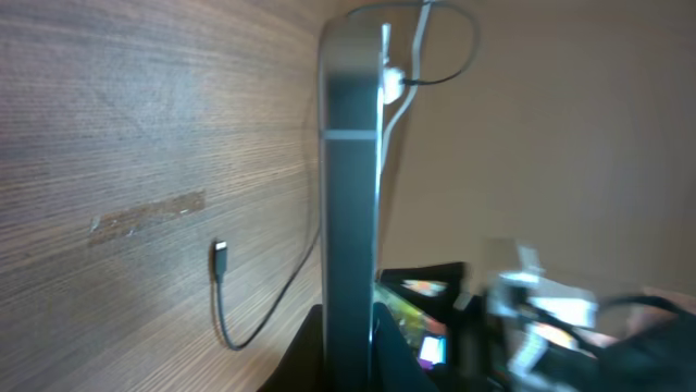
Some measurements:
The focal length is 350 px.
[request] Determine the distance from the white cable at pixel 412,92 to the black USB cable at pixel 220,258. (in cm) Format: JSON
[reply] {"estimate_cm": 71.7}
